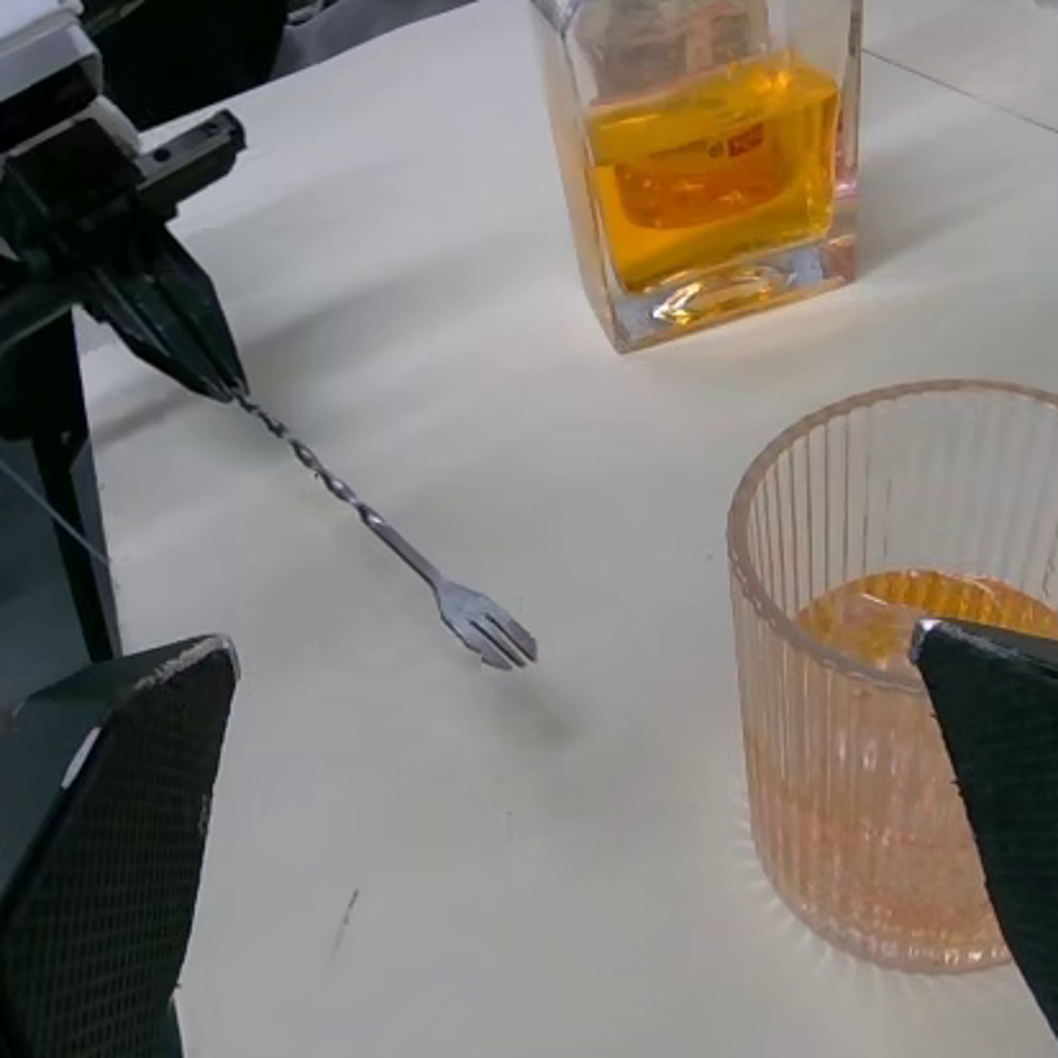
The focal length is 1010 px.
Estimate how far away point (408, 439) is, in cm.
34.9
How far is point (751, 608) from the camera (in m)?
0.157
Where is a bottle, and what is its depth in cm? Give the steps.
Location: (700, 98)
Edges: (562, 166), (854, 166)
Apparent size = 854 - 562 = 292 px
True size ≈ 9.3 cm
Distance = focal length * true size / apparent size = 1010 * 9.3 / 292 = 32.2 cm
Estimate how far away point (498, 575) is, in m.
0.296
